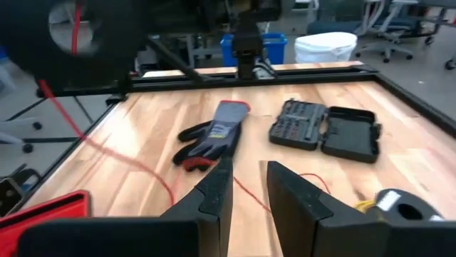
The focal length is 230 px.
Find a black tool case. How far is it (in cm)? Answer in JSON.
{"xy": [347, 140], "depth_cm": 42.4}
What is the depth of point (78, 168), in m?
0.406
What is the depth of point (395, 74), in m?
2.649
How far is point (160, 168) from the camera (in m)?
0.397
